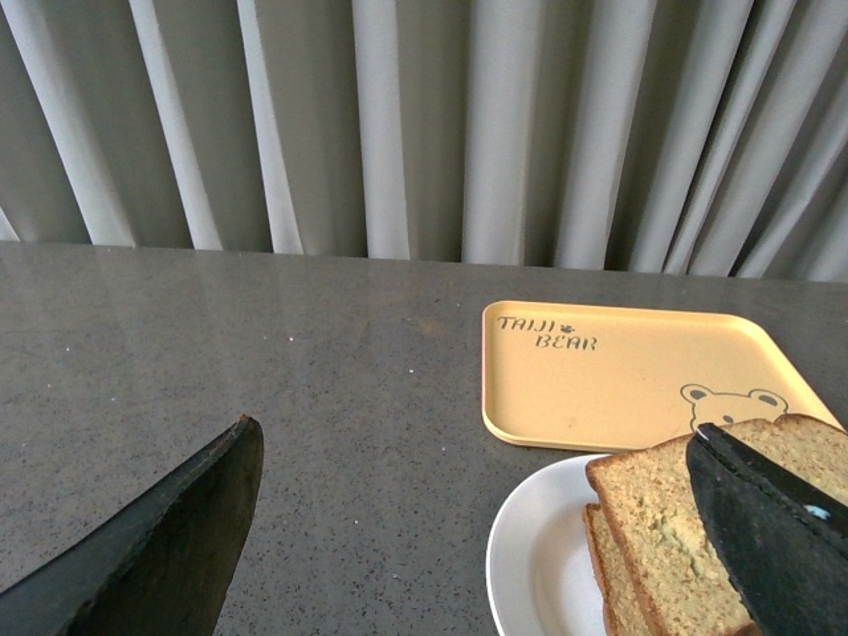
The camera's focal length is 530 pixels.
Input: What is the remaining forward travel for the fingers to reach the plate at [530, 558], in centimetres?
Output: 13.9 cm
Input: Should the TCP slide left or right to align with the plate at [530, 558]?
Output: right
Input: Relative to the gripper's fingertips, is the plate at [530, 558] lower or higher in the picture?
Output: lower
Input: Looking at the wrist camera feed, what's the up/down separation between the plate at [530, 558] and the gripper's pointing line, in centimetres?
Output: down: 22.8 cm
